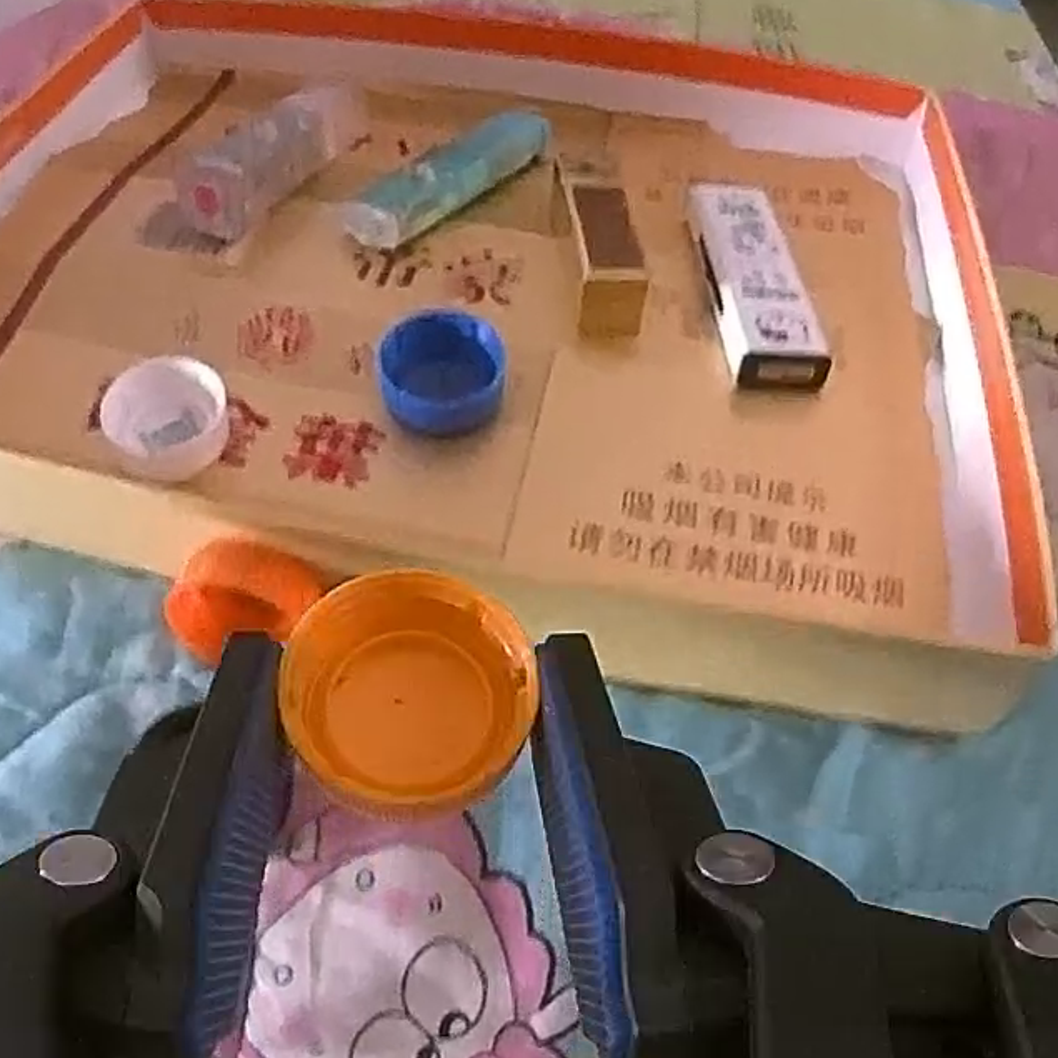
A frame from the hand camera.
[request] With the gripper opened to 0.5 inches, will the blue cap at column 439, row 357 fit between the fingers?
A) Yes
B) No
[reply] B
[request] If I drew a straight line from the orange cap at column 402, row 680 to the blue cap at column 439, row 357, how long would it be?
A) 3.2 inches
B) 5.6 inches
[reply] B
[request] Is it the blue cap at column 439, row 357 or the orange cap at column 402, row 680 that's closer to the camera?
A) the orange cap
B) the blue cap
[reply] A
